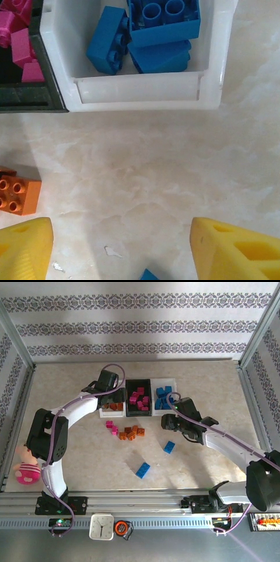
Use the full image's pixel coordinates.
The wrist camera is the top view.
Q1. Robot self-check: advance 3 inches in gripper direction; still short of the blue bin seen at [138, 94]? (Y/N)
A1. Y.

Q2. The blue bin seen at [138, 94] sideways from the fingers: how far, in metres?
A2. 0.013 right

